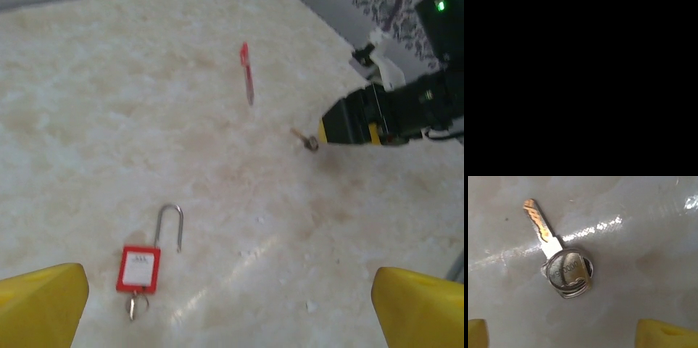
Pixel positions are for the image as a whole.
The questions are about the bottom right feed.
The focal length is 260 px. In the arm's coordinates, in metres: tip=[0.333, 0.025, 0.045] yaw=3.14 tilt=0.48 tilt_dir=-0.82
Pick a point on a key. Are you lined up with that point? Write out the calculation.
Key: at (560, 265)
Going straight down, the gripper lands at: (585, 299)
Offset right in the picture: about -0.013 m
Offset up in the picture: about 0.016 m
Picture right, in the arm's axes = (cos(yaw), sin(yaw)) = (cos(3.14), sin(3.14)) = (-1.000, 0.002)
Picture up, in the arm's axes = (-sin(yaw), cos(yaw)) = (-0.002, -1.000)
Move = offset right * picture right + offset up * picture up = -0.013 * (-1.000, 0.002) + 0.016 * (-0.002, -1.000) = (0.013, -0.016) m
New position = tip + move = (0.333, 0.025) + (0.013, -0.016) = (0.346, 0.009) m
Length of the move = sqrt(0.013^2 + (-0.016)^2) = 0.021 m
Lined up (within 0.02 m)? 0.021 >= 0.02, so no
